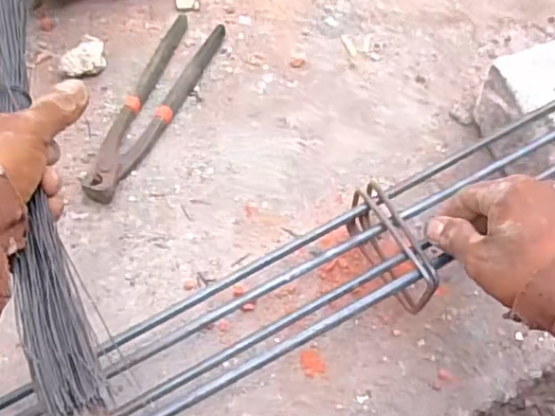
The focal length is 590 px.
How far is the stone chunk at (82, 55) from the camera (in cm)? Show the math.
Edge pixels: (58, 64), (106, 64)
Actual span across the line of sight ≈ 4.7 cm
Apparent span = 106 − 58 = 48 px
Depth = focal length × actual span / apparent span = 590 × 4.7 / 48 = 57.8 cm
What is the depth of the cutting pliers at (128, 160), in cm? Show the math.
Edge pixels: (218, 24), (105, 204)
Actual span across the line of sight ≈ 19.9 cm
Apparent span = √((218 − 105)² + (204 − 24)²) = 213 px
Depth = focal length × actual span / apparent span = 590 × 19.9 / 213 = 55.1 cm
